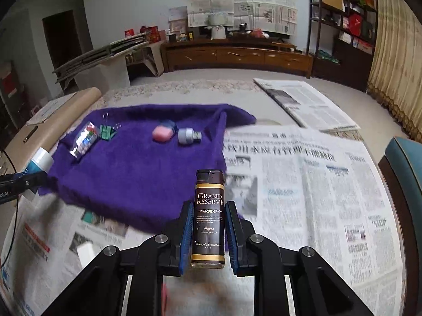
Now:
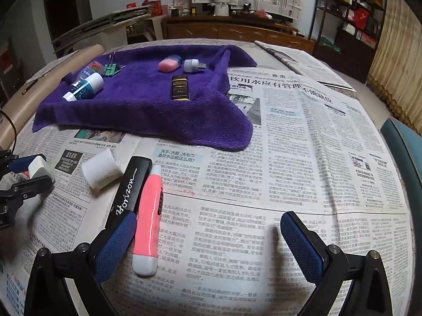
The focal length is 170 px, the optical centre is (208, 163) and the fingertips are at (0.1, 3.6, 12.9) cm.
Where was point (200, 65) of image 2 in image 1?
[195, 135]
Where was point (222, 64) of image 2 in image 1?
[217, 141]
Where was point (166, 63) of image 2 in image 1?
[160, 133]
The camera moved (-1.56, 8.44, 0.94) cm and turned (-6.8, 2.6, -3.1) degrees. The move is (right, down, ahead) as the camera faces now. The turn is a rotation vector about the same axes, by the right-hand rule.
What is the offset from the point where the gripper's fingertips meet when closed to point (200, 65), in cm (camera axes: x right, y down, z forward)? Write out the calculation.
Match in image 1: (195, 135)
Lens distortion: too large to triangulate
Estimated depth ≈ 24.3 cm
Right of the camera ≈ -1.3 cm
Down from the camera ≈ -16.0 cm
From the fingertips = (right, down, depth) - fingertips = (-1.3, -16.0, 24.3) - (0.1, 3.6, 12.9) = (-1.4, -19.6, 11.4) cm
Would the fingertips close on that exact spot? no
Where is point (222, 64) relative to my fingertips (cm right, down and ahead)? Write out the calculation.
Match in image 1: (217, 141)
Lens distortion: too large to triangulate
Estimated depth ≈ 20.5 cm
Right of the camera ≈ 1.9 cm
Down from the camera ≈ -13.6 cm
From the fingertips = (right, down, depth) - fingertips = (1.9, -13.6, 20.5) - (0.1, 3.6, 12.9) = (1.8, -17.2, 7.6) cm
Would the fingertips close on that exact spot? no
